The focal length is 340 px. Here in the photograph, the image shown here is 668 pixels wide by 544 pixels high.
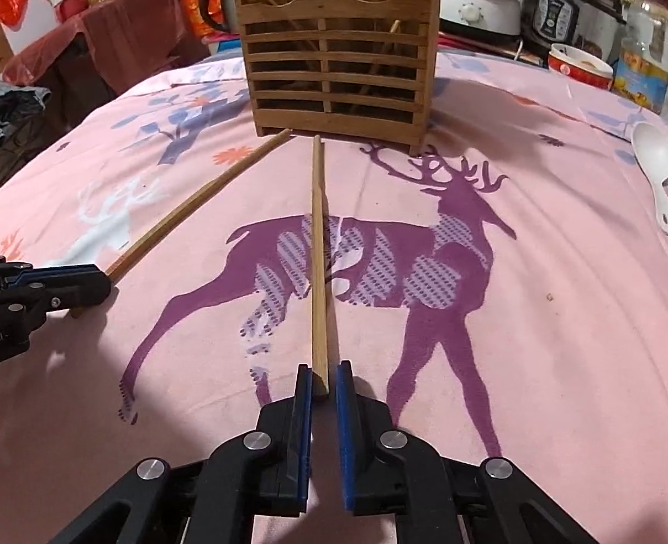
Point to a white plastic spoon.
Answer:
[653, 155]

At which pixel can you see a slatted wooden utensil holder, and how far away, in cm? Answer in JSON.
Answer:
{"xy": [338, 83], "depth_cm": 22.6}

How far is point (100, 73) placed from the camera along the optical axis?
1.119 meters

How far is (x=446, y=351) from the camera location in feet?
0.429

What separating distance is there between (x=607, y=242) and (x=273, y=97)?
0.873ft

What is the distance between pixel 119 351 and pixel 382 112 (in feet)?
0.757

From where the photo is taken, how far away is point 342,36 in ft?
0.637

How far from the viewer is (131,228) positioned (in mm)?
197

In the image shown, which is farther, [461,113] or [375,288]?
[461,113]

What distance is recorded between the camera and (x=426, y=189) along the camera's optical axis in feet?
0.671

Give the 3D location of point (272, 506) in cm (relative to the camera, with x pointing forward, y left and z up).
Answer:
(6.3, 1.4, -5.3)

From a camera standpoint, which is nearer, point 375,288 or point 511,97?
point 375,288

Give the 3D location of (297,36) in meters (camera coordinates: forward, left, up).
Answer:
(0.203, 0.025, 0.171)

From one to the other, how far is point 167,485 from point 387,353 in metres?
0.095

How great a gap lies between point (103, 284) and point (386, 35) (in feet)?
0.755

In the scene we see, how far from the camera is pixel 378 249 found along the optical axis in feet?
0.560

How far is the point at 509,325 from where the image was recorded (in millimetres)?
136

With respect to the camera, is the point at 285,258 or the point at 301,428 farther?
the point at 285,258

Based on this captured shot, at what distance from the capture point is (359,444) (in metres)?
0.080
